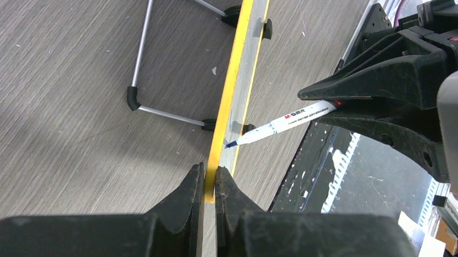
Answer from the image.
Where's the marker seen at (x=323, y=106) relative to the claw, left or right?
right

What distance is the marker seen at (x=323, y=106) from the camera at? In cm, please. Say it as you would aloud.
nineteen centimetres

